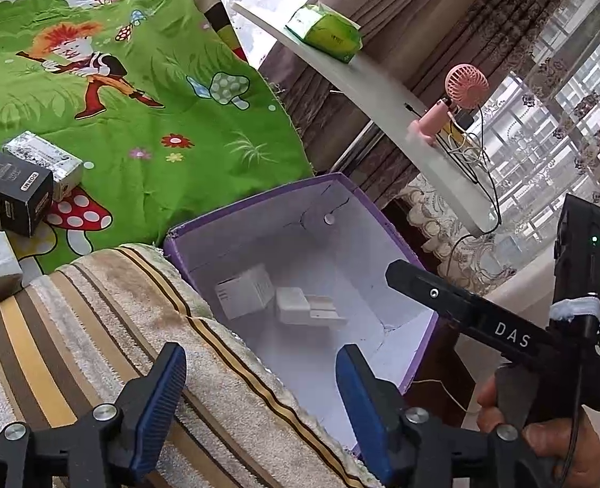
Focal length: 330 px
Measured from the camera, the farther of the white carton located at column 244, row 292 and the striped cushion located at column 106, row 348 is the white carton.
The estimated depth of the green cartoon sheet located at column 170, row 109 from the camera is 36.2 centimeters.
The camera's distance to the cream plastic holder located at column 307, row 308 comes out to 39.4 centimeters.
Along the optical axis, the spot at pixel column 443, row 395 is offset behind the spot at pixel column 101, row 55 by 84.3 centimeters.
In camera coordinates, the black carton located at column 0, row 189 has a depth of 14.5 centimeters.
